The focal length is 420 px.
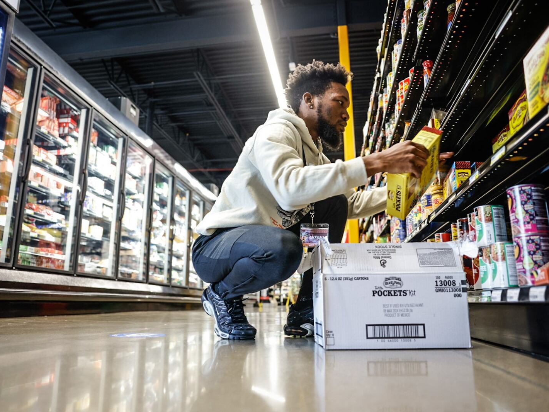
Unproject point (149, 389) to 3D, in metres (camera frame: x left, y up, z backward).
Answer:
(0.27, -0.40, -0.90)

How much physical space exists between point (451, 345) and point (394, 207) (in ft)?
1.98

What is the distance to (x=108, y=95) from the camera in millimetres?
10047

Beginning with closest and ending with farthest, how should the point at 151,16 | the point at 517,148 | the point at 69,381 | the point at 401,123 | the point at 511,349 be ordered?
the point at 69,381, the point at 517,148, the point at 511,349, the point at 401,123, the point at 151,16

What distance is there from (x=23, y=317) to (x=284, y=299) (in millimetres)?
16084

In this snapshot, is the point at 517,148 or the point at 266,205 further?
the point at 266,205

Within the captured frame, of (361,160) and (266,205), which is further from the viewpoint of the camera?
(266,205)

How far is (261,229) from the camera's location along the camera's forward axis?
1.85 meters

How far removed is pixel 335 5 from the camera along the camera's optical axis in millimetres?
6780

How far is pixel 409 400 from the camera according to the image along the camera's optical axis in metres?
0.83

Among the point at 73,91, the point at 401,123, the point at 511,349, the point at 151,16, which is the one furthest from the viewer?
the point at 151,16

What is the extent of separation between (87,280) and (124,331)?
8.11ft

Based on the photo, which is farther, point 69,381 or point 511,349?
point 511,349

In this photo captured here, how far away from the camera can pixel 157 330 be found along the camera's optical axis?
2.71 meters

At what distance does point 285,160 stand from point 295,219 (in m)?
0.45

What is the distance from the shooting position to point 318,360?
133cm

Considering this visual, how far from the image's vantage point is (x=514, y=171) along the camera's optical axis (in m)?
1.57

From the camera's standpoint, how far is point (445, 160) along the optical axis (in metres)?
2.51

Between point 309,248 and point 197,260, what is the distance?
61 centimetres

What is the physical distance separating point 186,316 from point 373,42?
6132mm

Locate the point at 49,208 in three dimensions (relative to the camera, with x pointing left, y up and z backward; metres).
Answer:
(2.49, -0.03, -4.54)

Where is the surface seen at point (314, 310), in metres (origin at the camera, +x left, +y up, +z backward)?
(-0.18, -0.47, -1.88)

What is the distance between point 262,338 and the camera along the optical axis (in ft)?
6.84
